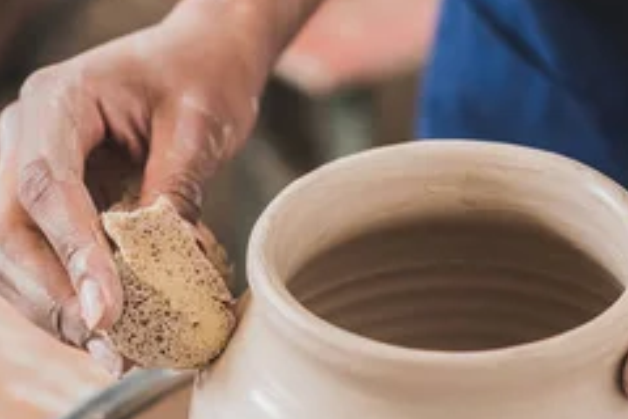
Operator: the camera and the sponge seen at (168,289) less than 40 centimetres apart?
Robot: No
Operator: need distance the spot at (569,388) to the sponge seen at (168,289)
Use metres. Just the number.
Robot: 0.138
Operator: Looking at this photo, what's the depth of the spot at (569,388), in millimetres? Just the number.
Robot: 754
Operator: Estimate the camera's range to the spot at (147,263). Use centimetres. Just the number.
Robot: 79.8
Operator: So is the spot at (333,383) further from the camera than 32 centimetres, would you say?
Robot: Yes
